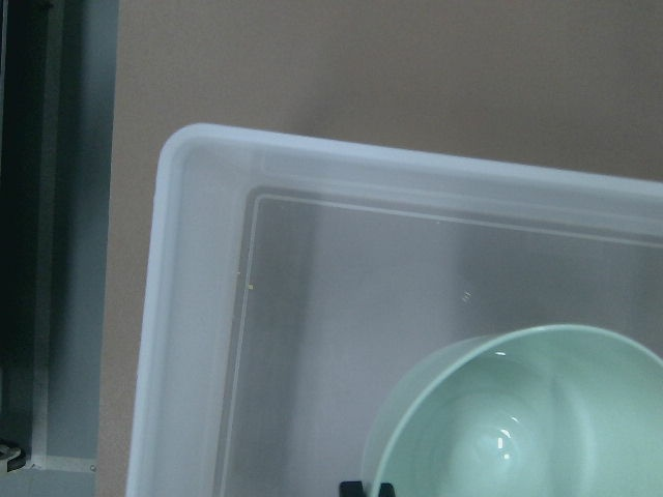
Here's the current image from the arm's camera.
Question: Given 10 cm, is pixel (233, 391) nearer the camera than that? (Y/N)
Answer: N

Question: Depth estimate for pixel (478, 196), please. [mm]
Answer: 238 mm, roughly.

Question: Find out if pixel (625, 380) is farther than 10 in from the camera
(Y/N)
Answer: N

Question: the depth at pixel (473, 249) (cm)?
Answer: Pixel (473, 249) sits about 26.0 cm away.

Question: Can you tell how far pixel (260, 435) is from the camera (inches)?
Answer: It's about 10.5 in away.

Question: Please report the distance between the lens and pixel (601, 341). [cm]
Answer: Roughly 18.8 cm from the viewpoint.

